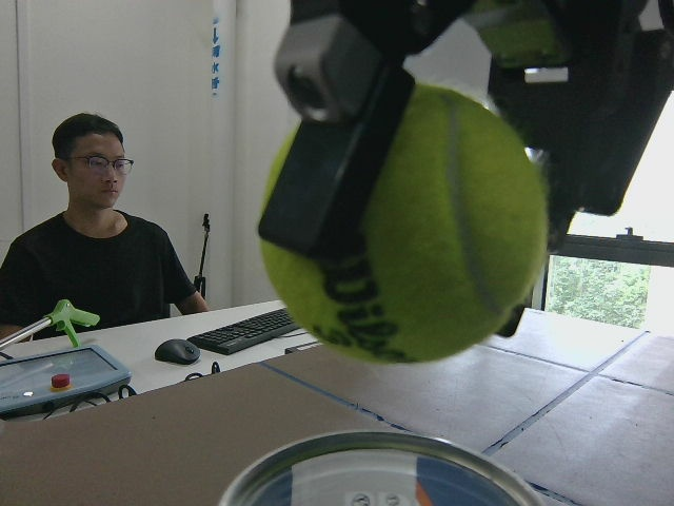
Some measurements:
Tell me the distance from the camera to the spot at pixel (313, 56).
0.090 m

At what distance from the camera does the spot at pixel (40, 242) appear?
1.343 m

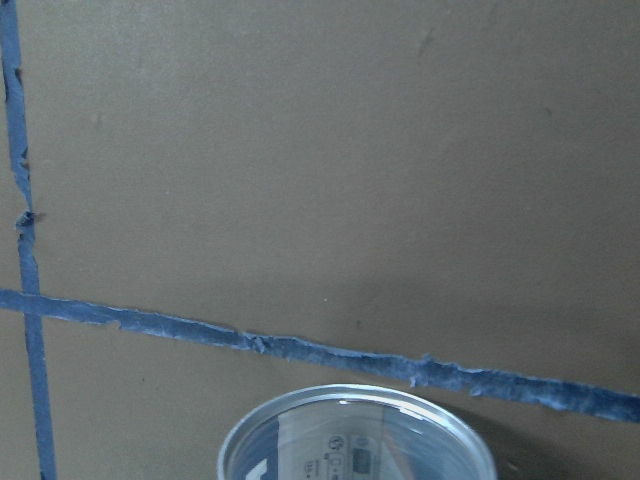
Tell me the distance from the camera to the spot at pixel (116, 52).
0.172 m

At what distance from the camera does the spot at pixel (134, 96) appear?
0.173 m

